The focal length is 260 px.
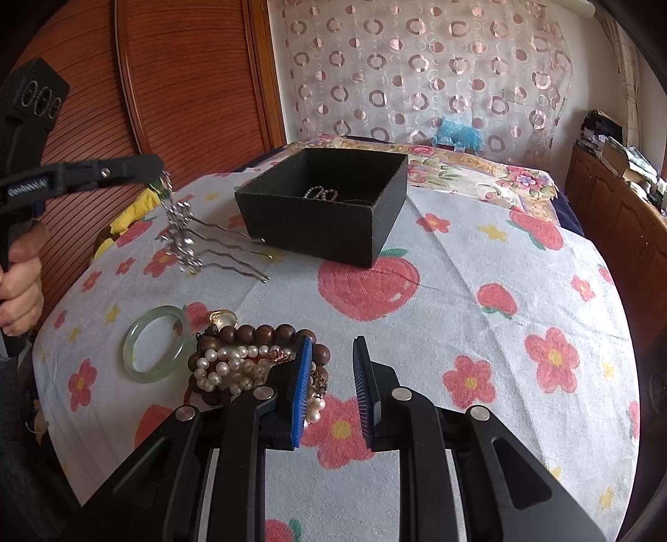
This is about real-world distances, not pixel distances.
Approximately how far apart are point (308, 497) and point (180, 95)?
117.1cm

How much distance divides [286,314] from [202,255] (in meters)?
0.131

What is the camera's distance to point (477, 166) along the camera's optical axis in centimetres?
100.2

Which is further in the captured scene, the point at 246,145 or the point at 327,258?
the point at 246,145

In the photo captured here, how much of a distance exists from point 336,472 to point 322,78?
7.615 feet

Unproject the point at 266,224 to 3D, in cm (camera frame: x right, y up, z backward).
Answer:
(-5.9, 5.0, -21.9)

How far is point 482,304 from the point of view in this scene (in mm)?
167

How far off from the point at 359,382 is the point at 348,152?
9.82 inches

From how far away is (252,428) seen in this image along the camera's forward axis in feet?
0.200

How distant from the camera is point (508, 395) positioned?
0.117 meters

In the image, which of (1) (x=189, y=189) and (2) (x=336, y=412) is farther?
(1) (x=189, y=189)

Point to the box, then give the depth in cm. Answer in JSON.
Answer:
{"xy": [316, 225], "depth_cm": 19.4}

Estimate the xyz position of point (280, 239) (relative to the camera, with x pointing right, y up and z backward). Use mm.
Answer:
(-47, 37, -225)

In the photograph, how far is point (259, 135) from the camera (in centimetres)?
117.8

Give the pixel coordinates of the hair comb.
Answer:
[183,233]

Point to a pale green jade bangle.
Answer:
[156, 343]

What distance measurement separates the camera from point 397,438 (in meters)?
0.065

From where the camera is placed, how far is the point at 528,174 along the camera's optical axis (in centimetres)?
90.9

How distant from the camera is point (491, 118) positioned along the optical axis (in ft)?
4.372

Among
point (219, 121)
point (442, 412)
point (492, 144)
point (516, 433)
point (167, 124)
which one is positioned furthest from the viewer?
point (492, 144)
